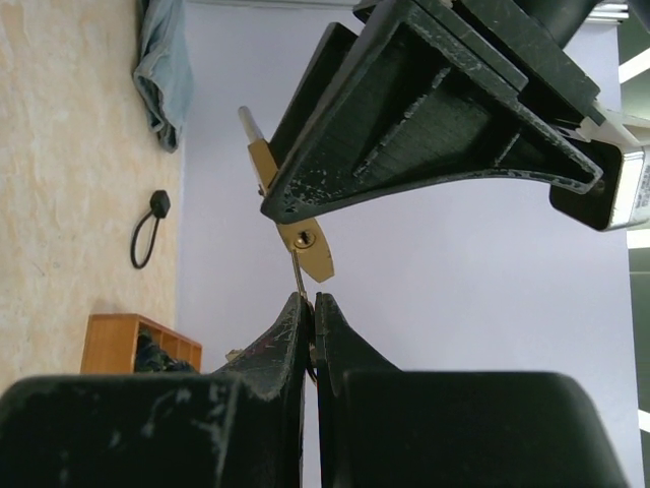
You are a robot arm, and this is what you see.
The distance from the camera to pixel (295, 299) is 0.13 m.
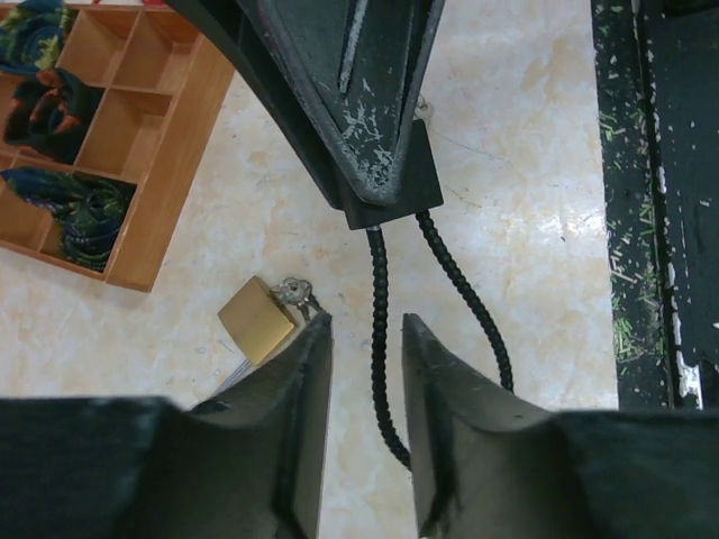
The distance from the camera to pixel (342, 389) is 0.32 m.
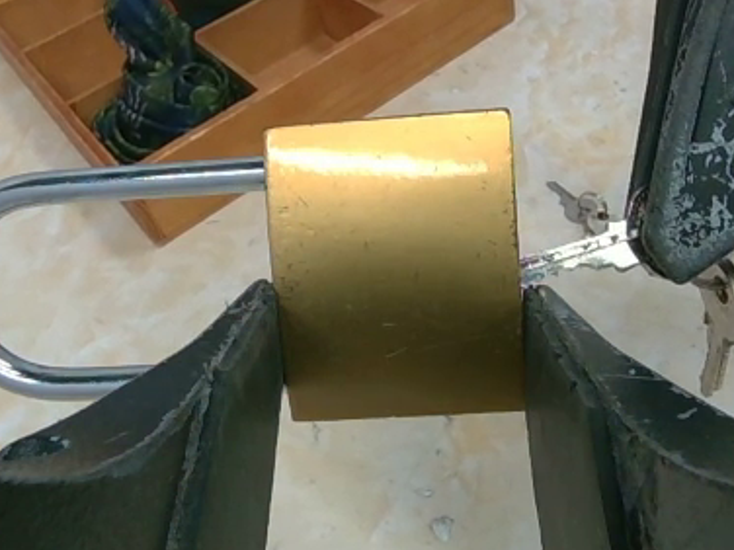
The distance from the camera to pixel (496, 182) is 0.13 m.
